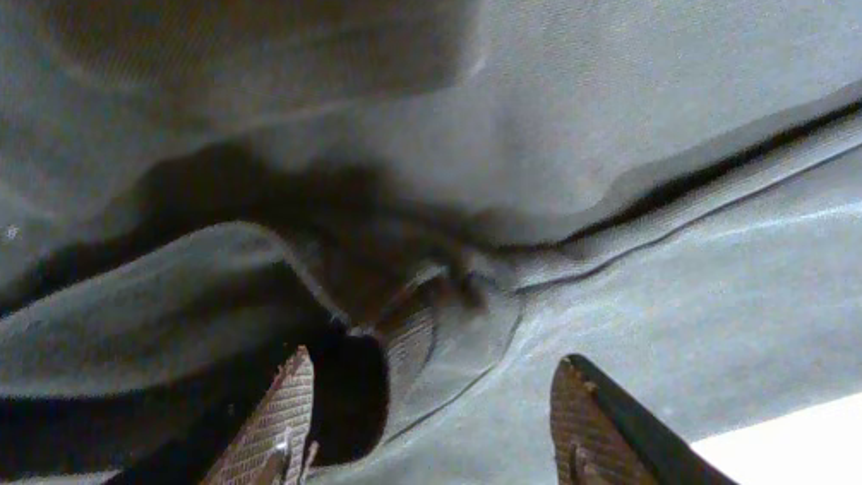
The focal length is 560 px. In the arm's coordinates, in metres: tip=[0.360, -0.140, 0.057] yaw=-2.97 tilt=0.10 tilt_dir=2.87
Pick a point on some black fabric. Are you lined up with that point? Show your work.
Black fabric: at (658, 72)
Going straight down, the gripper lands at: (412, 189)
Error right in the picture: about 0.065 m
Error up in the picture: about 0.030 m
Picture right, in the arm's axes = (cos(yaw), sin(yaw)) = (cos(-2.97), sin(-2.97)) = (-0.985, -0.171)
Picture up, in the arm's axes = (-sin(yaw), cos(yaw)) = (0.171, -0.985)
Move = error right * picture right + error up * picture up = 0.065 * (-0.985, -0.171) + 0.030 * (0.171, -0.985) = (-0.059, -0.041) m
Target = tip + move = (0.360, -0.140) + (-0.059, -0.041) = (0.301, -0.181) m
Distance to move = sqrt((-0.059)^2 + (-0.041)^2) = 0.072 m
Lined up (within 0.02 m)? 0.072 >= 0.02, so no
